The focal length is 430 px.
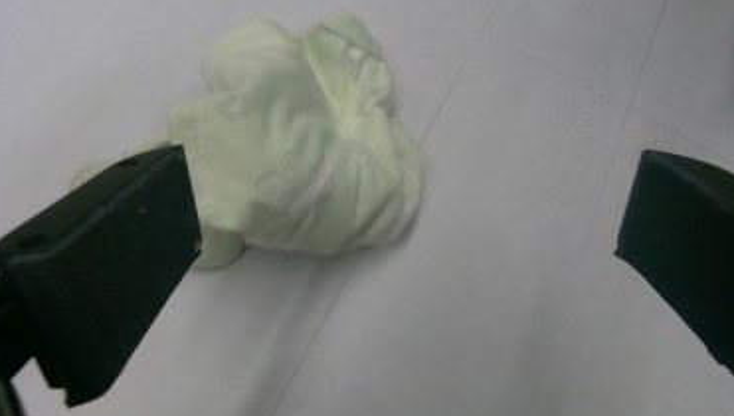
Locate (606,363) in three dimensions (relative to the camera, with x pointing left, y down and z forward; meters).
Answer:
(-0.103, 0.067, 0.182)

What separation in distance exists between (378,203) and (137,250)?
0.330ft

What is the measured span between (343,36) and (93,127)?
121 mm

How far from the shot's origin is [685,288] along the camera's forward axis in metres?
0.07

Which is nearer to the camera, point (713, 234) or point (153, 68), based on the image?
point (713, 234)

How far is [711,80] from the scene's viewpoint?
243 millimetres

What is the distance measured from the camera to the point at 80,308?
0.198 feet

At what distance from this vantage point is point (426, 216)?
0.642 feet

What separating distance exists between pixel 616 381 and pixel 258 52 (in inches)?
7.77

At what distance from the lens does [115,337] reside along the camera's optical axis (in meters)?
0.07

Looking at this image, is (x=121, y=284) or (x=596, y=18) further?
(x=596, y=18)

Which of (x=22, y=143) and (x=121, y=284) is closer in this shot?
(x=121, y=284)

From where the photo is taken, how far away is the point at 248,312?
17.5 centimetres

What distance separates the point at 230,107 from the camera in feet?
0.42

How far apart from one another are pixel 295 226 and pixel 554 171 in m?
0.14

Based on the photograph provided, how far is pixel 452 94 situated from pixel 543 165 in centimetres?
5.9

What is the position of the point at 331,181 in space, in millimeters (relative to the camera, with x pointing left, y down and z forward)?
(12, -9, 146)

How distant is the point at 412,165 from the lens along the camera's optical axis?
183 mm

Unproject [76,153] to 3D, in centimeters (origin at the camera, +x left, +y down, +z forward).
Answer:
(12.9, -2.4, 19.1)

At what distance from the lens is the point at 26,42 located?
0.21m

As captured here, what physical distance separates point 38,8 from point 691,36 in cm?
36.4

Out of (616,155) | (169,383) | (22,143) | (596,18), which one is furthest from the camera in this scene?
(596,18)

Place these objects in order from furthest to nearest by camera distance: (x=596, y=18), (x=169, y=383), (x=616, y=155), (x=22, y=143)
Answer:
1. (x=596, y=18)
2. (x=616, y=155)
3. (x=22, y=143)
4. (x=169, y=383)
